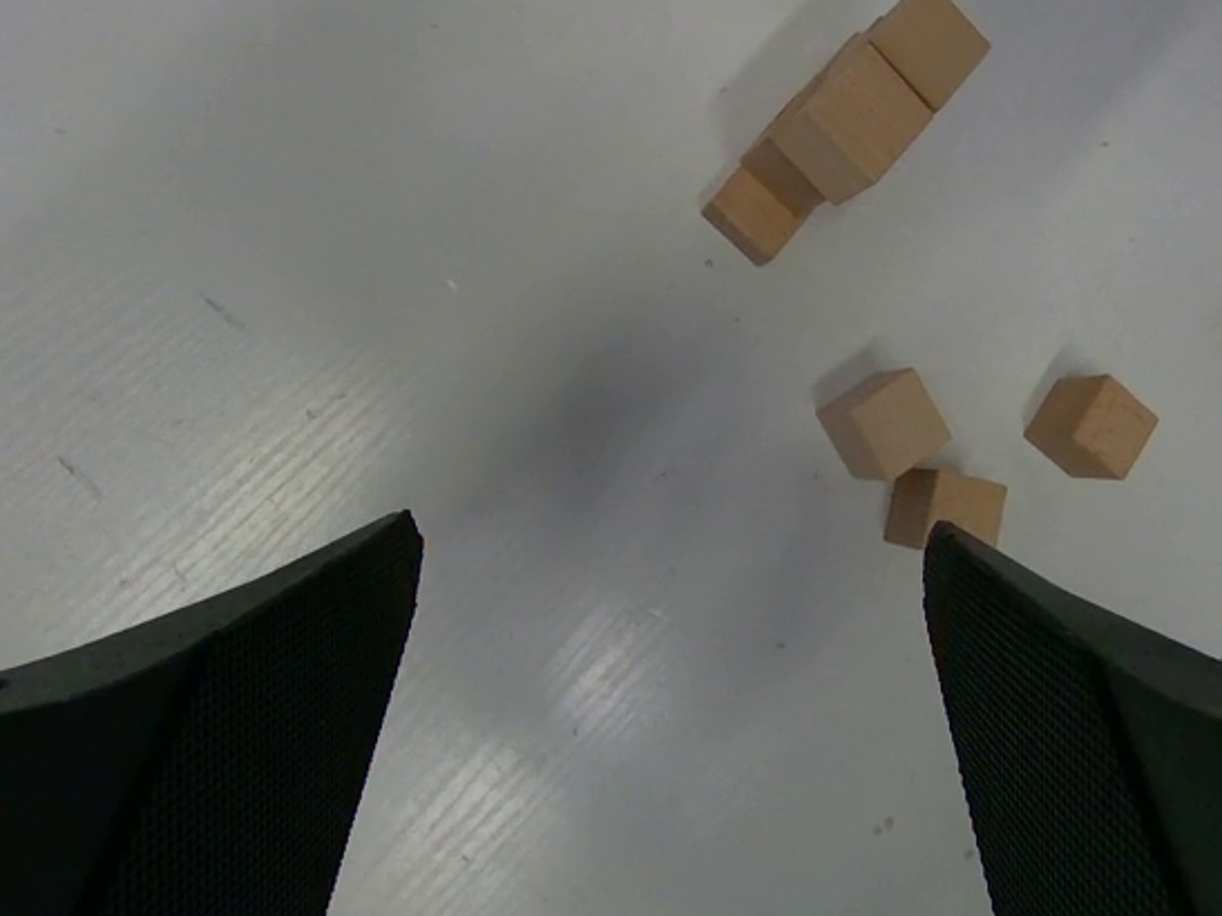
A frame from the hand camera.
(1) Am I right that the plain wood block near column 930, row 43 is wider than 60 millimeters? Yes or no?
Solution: No
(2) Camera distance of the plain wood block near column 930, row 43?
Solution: Roughly 0.261 meters.
